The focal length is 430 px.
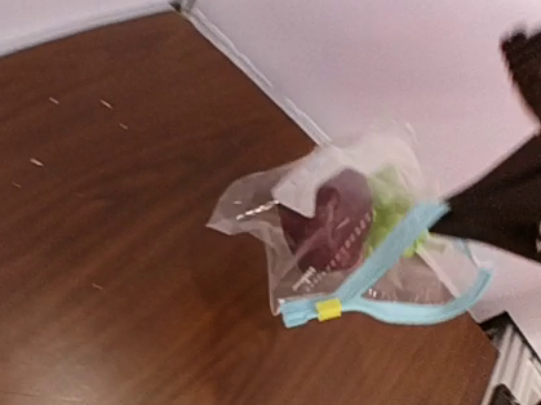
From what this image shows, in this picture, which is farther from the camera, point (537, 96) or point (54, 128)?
point (54, 128)

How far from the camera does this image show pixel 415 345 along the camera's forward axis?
0.472 metres

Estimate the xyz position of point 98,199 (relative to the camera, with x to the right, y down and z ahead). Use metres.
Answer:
(-0.158, -0.004, 0.380)

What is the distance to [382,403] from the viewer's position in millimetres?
407

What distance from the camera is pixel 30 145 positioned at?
37.2cm

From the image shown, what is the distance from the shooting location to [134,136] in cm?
44.0

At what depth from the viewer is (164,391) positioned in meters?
0.314

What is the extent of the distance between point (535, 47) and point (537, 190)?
80 mm

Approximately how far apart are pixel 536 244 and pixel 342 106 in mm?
429

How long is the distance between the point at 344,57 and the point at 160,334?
0.426m

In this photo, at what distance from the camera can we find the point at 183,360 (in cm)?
33.7

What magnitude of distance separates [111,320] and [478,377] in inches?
18.00

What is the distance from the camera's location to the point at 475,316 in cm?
61.9

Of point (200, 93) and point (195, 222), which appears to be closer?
point (195, 222)

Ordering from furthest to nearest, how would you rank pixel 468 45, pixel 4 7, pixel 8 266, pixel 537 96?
1. pixel 468 45
2. pixel 4 7
3. pixel 8 266
4. pixel 537 96

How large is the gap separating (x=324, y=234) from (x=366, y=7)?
0.387m

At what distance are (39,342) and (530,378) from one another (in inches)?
25.69

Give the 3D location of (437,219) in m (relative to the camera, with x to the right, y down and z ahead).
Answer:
(0.088, 0.009, 0.219)

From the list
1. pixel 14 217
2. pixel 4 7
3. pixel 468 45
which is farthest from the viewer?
pixel 468 45

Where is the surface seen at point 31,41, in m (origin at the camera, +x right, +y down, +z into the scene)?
(-0.282, -0.197, 0.442)

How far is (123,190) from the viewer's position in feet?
1.306

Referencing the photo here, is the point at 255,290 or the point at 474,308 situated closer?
the point at 255,290

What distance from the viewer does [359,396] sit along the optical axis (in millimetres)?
398
